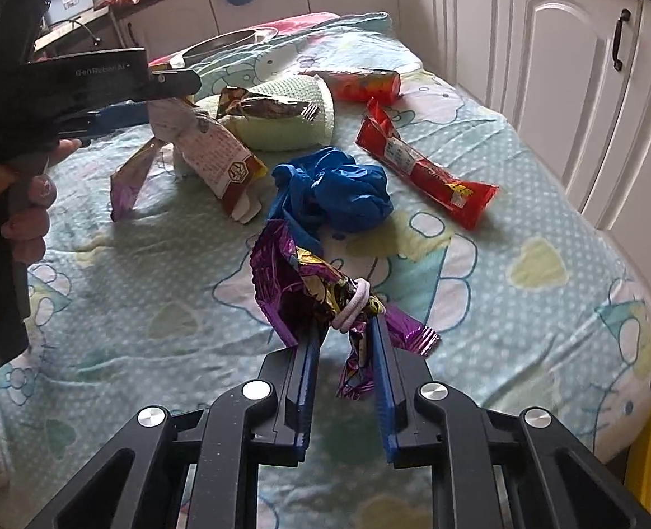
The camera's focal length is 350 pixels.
distance the blue glove at pixel [336, 192] and the red tube pack at pixel [364, 83]
Measure in millimeters. Roughly is fine. Just the number.
Answer: 150
distance the teal cartoon-print cloth at pixel [151, 299] and the purple foil wrapper at pixel [308, 293]
Measure in millimeters. Roughly is fine. Just the number.
Answer: 116
distance the red wrapper at pixel [420, 164] and pixel [507, 471]
Measure in millimeters. Roughly is fine. Just the number.
Answer: 167
distance pixel [479, 131] and pixel [555, 292]
Measure in millimeters. Roughly is fine. Just the number.
Answer: 139
distance the green cloth at pixel [286, 125] and pixel [210, 3]
Measure in millimeters. Roughly is fine. Just the number.
Answer: 1389
distance pixel [114, 240] and pixel [220, 1]
Measure in millimeters. Roughly is fine. Just the number.
Answer: 1416
Which has more distance from the camera: the red wrapper at pixel [420, 164] or the red tube pack at pixel [364, 83]?
Answer: red tube pack
